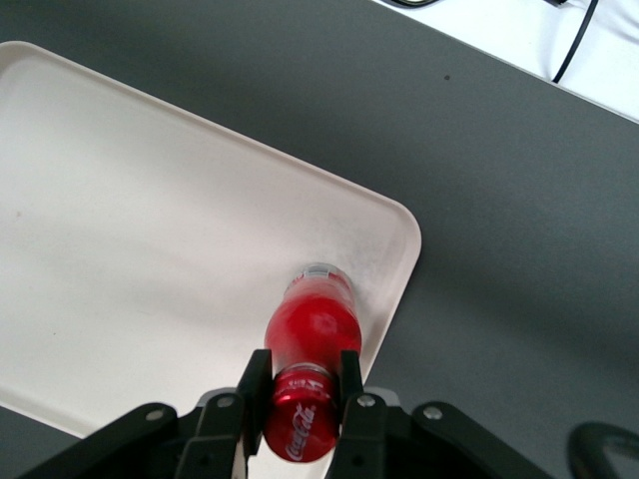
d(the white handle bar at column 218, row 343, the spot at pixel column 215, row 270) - not in view
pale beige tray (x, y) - column 150, row 230
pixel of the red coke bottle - column 311, row 334
